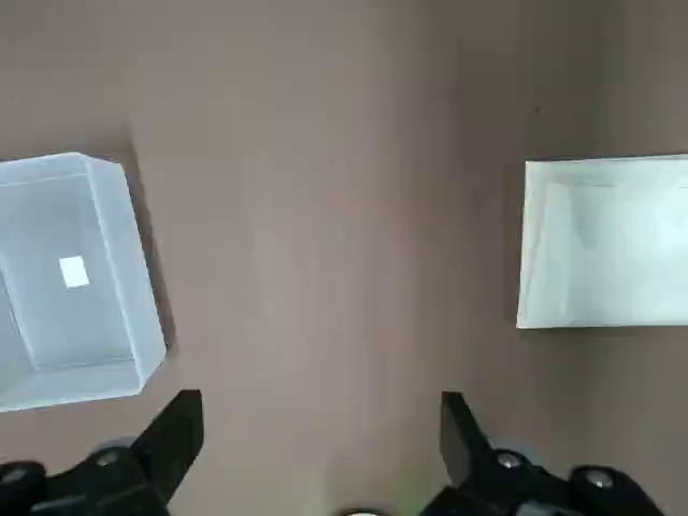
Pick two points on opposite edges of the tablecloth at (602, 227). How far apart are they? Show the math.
Physical size ≈ 25.2 cm
Opposite edges: (602, 158), (602, 326)
Size in pixels = 326 - 158 = 168 px
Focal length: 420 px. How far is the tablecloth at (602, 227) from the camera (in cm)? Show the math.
Depth = focal length · physical size / size in pixels = 420 · 25.2 / 168 = 63.0 cm
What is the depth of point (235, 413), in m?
0.675
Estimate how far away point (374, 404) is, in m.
0.670
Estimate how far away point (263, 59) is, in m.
0.570
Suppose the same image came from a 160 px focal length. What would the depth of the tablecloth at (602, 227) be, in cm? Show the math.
Depth = focal length · physical size / size in pixels = 160 · 25.2 / 168 = 24.0 cm
